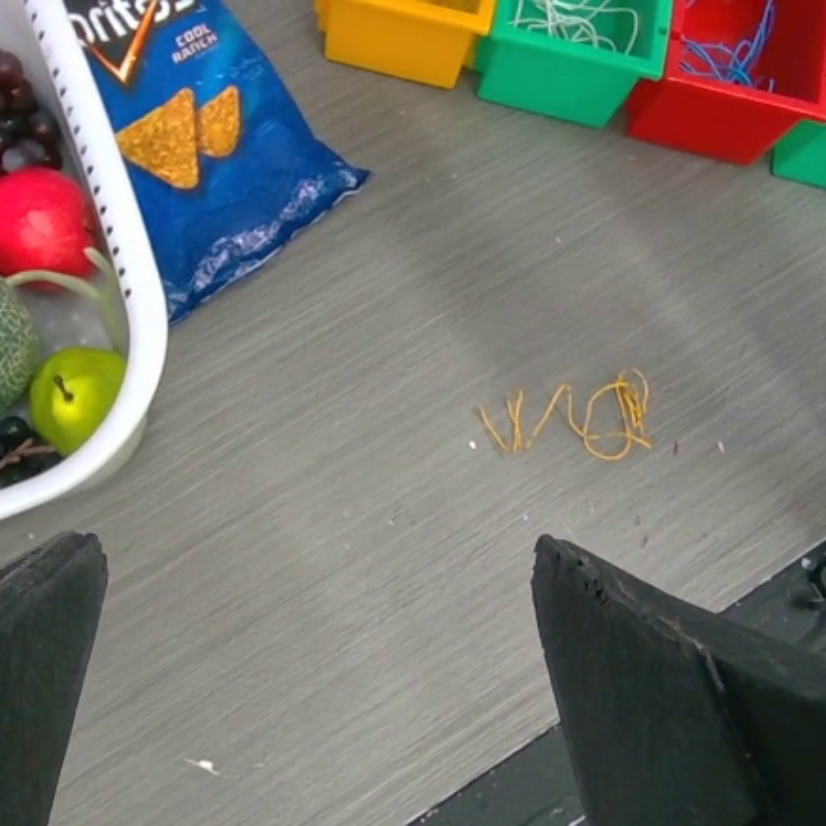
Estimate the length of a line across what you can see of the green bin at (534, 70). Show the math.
Physical span ~ 12.8 cm
Edge pixels: (476, 64), (662, 64)
Span in pixels = 662 - 476 = 186 px
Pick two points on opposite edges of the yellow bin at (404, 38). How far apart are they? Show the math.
Physical span ~ 11.0 cm
Edge pixels: (325, 44), (474, 44)
Span in pixels = 474 - 325 = 149 px
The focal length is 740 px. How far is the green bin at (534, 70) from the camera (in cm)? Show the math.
Depth = focal length * physical span / span in pixels = 740 * 12.8 / 186 = 50.9 cm
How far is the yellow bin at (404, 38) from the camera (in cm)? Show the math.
Depth = focal length * physical span / span in pixels = 740 * 11.0 / 149 = 54.6 cm
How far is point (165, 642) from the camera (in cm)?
48.5
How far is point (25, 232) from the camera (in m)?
0.444
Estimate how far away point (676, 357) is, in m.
0.548
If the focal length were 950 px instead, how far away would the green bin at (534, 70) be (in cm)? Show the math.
Depth = focal length * physical span / span in pixels = 950 * 12.8 / 186 = 65.4 cm
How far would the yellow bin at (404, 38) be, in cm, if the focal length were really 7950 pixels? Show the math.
Depth = focal length * physical span / span in pixels = 7950 * 11.0 / 149 = 586.9 cm
